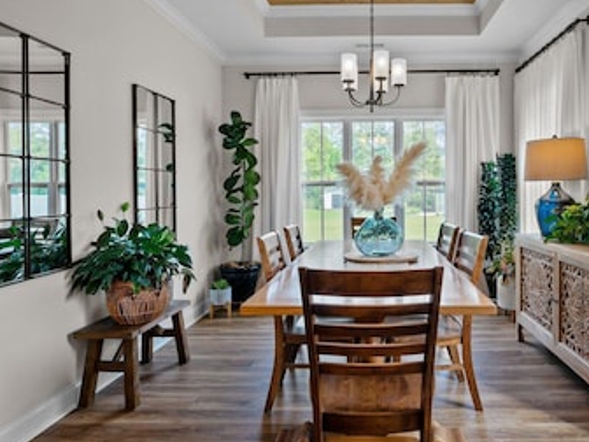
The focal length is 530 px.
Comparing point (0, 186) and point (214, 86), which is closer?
point (0, 186)

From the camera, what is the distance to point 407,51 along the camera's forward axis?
17.3ft

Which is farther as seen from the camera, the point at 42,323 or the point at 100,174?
the point at 100,174

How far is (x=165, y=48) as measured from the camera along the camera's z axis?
4316 millimetres

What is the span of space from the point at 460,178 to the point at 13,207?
402cm

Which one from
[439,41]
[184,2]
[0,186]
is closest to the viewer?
[0,186]

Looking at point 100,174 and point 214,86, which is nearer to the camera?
point 100,174

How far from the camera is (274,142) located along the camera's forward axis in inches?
221

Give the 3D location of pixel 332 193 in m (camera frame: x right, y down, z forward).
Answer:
(0.44, -0.31, 5.82)

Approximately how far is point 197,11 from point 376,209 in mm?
2428

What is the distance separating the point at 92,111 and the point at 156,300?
3.86 ft

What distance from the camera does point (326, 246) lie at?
401cm

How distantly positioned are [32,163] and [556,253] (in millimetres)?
2862

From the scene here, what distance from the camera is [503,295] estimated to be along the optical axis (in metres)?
4.86

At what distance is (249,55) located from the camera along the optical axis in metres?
5.63

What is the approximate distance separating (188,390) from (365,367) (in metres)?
1.91

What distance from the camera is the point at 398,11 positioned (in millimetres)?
4733

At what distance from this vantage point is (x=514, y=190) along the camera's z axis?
16.8 ft

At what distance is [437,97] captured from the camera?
17.9ft

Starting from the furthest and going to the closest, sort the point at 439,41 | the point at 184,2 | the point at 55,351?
the point at 439,41, the point at 184,2, the point at 55,351

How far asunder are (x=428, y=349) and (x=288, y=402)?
1.58 m

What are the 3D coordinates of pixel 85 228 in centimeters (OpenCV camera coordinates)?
(-117, 4, 328)

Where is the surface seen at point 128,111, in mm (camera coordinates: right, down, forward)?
(-1089, -750, 3763)
